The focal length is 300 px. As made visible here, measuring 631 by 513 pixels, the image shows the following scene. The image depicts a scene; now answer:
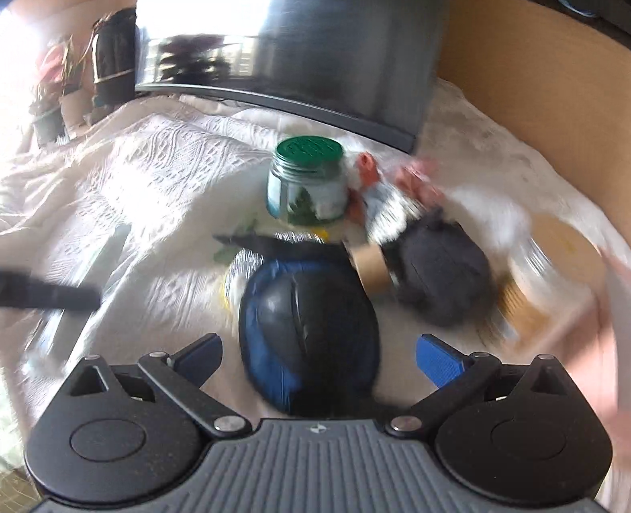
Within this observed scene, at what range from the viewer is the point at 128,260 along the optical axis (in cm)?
25.1

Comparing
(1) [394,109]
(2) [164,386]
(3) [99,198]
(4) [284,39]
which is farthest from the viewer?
(3) [99,198]

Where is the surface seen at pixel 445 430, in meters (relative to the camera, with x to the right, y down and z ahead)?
(0.027, 0.036, 0.050)

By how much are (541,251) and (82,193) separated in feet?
1.81

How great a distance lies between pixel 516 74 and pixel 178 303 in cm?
43.4

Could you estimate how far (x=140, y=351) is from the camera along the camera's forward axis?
0.20 meters

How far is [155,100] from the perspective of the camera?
0.45m

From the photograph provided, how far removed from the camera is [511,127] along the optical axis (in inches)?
11.04

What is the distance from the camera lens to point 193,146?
1.104 feet

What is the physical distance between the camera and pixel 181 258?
0.27 meters

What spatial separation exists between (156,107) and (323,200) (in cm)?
41.7

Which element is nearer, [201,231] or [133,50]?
[201,231]

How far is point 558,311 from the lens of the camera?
148 mm

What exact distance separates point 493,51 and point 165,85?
59.7cm

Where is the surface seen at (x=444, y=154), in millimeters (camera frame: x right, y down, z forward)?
(146, -117, 303)

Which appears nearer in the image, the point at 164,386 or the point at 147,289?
the point at 164,386

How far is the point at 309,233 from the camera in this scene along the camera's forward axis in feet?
0.92

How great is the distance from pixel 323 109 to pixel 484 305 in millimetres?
257

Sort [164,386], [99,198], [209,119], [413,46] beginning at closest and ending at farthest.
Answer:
1. [164,386]
2. [413,46]
3. [99,198]
4. [209,119]

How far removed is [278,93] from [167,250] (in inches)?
9.35

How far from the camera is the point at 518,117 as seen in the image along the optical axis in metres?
0.27

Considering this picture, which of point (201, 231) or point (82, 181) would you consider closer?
point (201, 231)

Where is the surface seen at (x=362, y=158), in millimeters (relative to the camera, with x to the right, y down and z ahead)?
(43, -91, 262)
